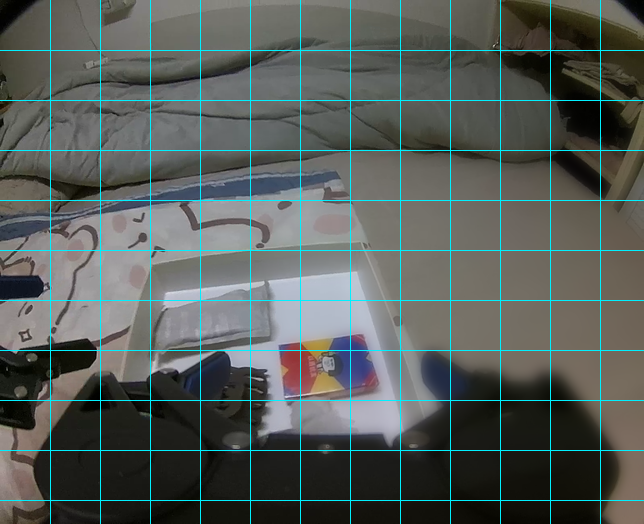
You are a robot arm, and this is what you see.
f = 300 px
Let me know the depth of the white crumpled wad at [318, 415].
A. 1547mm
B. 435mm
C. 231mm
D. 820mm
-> C
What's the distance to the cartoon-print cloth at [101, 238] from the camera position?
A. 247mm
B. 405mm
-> B
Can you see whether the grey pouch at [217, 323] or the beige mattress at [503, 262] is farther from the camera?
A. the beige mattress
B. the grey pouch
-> A
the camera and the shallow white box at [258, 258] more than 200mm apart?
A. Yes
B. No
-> A
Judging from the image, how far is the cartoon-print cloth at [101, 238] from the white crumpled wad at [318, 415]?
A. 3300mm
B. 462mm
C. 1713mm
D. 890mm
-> B
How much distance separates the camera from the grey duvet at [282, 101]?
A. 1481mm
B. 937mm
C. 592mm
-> C
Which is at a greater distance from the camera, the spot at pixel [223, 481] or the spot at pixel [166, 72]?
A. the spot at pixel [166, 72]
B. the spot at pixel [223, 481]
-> A
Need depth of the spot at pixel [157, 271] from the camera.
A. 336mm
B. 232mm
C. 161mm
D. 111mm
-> A
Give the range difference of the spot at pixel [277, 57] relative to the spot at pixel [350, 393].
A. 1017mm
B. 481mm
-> B
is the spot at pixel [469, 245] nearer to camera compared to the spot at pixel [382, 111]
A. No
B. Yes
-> B
